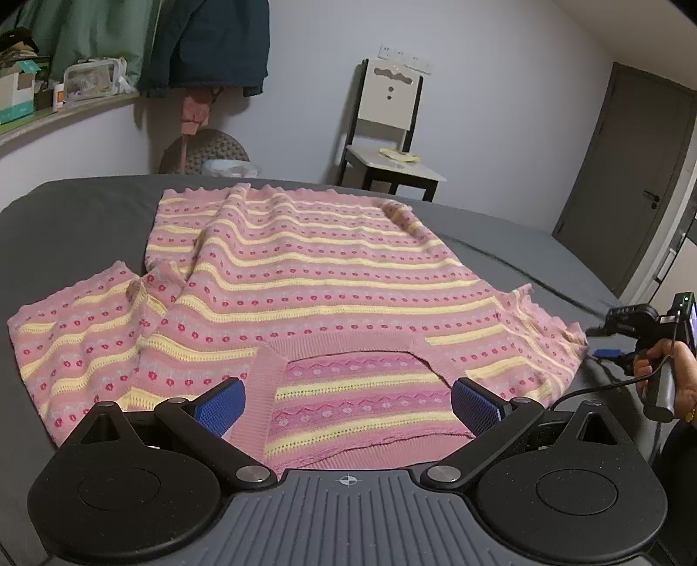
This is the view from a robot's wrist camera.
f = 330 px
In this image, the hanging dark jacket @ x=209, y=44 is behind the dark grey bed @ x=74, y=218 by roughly 51.7 centimeters.
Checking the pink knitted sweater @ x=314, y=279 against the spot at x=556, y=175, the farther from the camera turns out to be the spot at x=556, y=175.
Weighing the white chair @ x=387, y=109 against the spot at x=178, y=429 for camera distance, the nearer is the spot at x=178, y=429.
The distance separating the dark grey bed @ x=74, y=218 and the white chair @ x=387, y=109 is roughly 160.9 centimeters.
